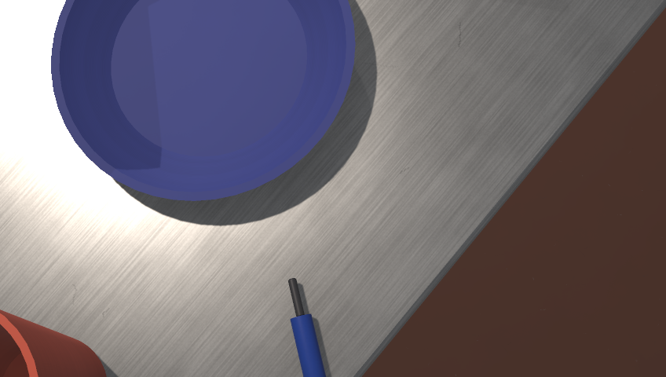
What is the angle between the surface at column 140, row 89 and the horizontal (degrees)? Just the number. 0
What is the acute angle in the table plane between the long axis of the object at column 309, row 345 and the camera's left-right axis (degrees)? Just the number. 76
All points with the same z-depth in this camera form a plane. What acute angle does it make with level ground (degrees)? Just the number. 13
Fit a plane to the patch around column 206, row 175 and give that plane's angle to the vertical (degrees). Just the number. 55
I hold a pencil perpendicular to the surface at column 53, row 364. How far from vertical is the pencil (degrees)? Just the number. 83
